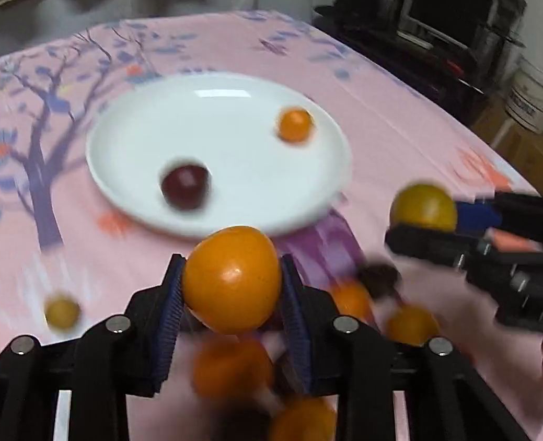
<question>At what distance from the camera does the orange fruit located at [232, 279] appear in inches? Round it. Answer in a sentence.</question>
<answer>The camera sees the orange fruit located at [232, 279] at a depth of 4 inches.</answer>
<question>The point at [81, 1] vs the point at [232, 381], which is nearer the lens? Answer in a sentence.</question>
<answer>In the comparison between the point at [81, 1] and the point at [232, 381], the closer to the camera is the point at [232, 381].</answer>
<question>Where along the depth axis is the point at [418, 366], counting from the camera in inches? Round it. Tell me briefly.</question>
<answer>The point at [418, 366] is at a depth of 3 inches.</answer>
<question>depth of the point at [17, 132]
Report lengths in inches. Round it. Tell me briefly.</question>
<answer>The scene depth at the point at [17, 132] is 11 inches.</answer>
